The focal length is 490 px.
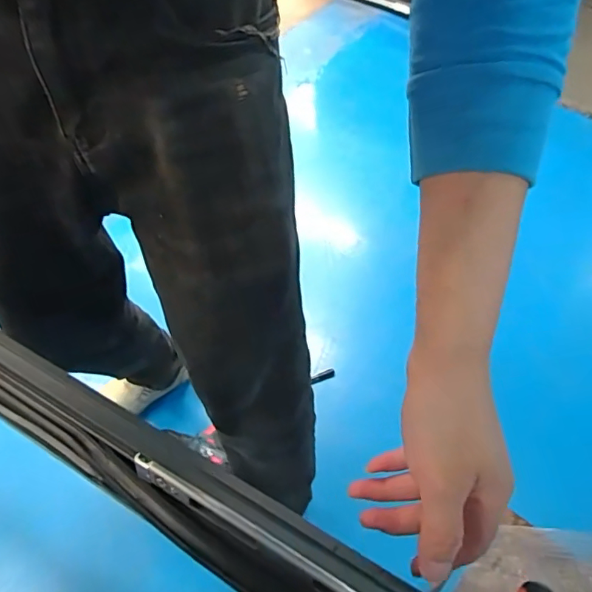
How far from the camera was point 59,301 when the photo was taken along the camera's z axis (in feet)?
1.910

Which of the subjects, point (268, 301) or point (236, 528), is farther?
point (268, 301)

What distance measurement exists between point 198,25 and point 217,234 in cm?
16.0

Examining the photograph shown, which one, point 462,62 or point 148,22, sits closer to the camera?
point 462,62

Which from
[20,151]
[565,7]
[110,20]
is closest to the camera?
[565,7]

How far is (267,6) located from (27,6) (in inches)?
7.01

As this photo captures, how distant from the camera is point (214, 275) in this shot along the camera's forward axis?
0.452 metres

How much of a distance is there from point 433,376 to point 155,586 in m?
0.841

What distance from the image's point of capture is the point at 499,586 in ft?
1.462

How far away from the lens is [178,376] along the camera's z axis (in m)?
1.010

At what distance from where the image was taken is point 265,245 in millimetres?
463

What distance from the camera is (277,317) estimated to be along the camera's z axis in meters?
0.502

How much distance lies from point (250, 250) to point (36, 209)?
0.211 meters

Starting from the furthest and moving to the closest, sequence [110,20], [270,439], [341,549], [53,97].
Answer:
[270,439] > [53,97] > [110,20] > [341,549]

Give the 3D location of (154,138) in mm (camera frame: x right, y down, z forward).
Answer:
(-113, -125, 396)

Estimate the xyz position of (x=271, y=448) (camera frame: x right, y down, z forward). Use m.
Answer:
(-0.030, 0.191, 0.604)

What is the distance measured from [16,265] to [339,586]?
0.455m

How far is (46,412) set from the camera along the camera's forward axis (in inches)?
14.97

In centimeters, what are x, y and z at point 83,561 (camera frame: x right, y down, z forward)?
(-44.5, 55.8, 100.6)

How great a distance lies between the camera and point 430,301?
28.4cm

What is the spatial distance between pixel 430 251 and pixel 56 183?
0.354 meters

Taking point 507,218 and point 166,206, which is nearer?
point 507,218

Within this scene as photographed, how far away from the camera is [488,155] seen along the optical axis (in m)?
0.263
